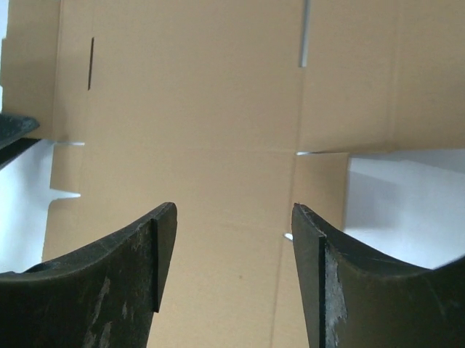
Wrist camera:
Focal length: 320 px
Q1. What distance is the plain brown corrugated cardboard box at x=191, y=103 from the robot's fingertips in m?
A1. approximately 0.15 m

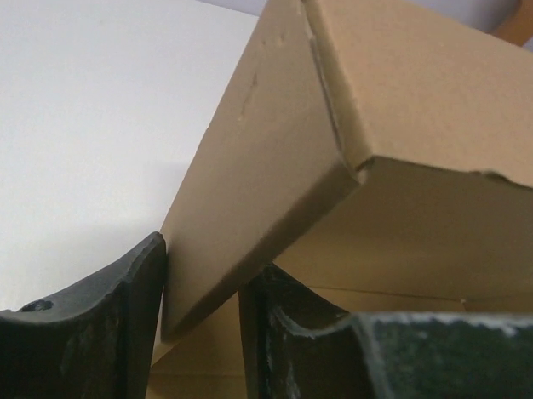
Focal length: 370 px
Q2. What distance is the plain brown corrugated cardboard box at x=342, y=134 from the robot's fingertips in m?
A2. approximately 0.10 m

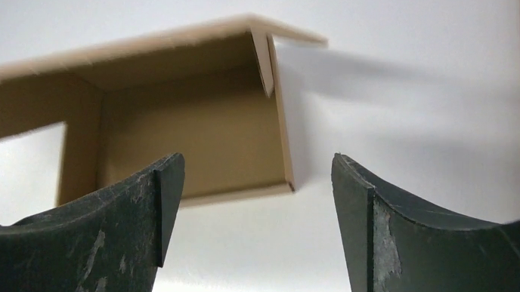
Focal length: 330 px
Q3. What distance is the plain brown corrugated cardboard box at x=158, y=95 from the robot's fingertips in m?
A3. approximately 0.34 m

